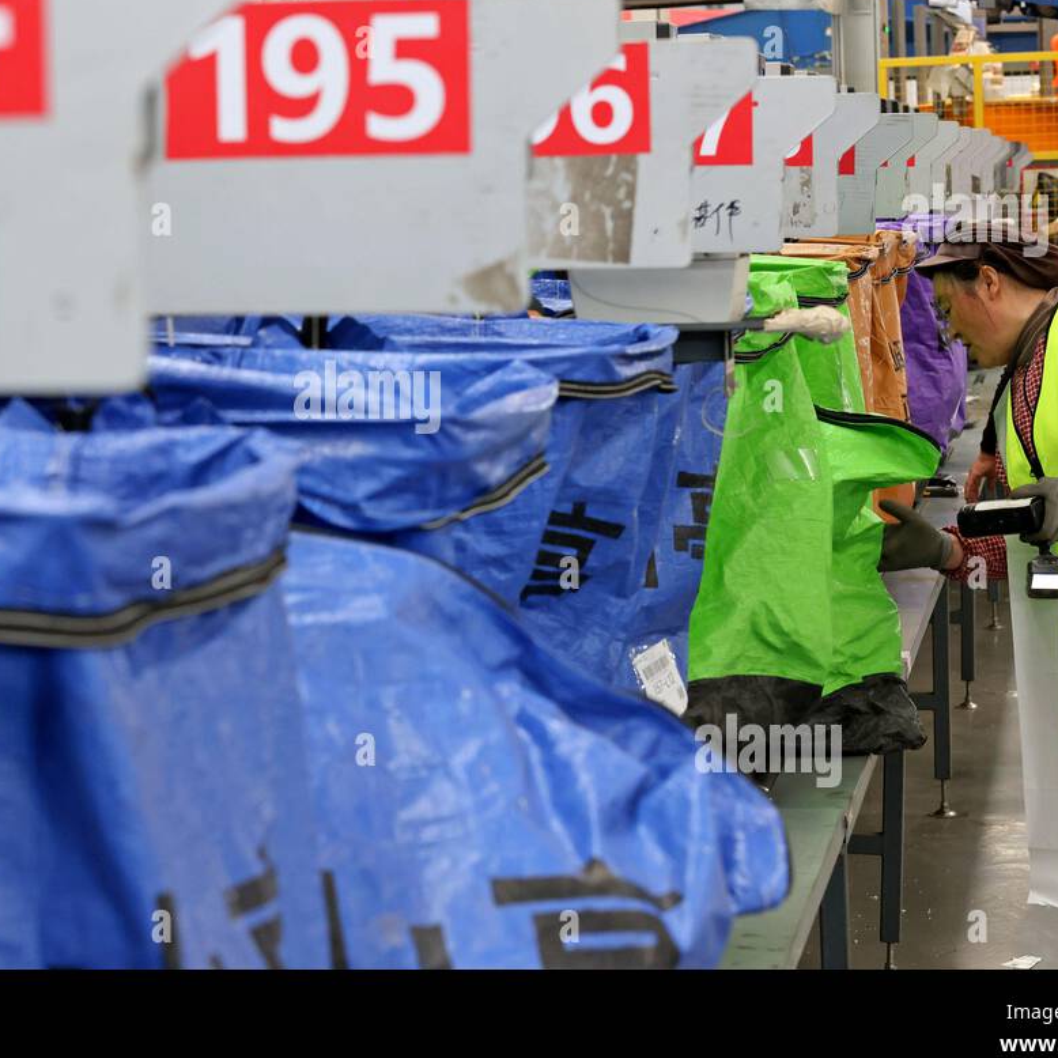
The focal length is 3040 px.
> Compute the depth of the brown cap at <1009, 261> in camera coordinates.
It's roughly 490.3 centimetres from the lens.
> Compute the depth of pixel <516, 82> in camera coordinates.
It's roughly 322.9 centimetres from the lens.
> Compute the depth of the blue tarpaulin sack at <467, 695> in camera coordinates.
It's roughly 324.7 centimetres from the lens.
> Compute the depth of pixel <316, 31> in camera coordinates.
It's roughly 323.5 centimetres from the lens.
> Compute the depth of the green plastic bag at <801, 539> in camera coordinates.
It's roughly 468.1 centimetres from the lens.
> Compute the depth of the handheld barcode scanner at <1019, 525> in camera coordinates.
It's roughly 468.7 centimetres from the lens.
